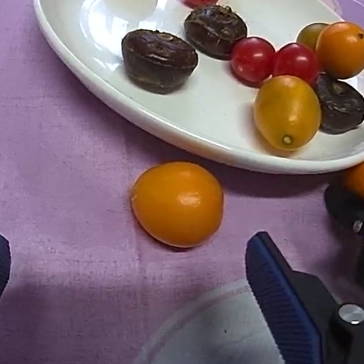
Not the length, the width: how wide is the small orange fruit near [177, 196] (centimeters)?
approximately 3.8 centimeters
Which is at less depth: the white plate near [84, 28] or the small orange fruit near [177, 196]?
the small orange fruit
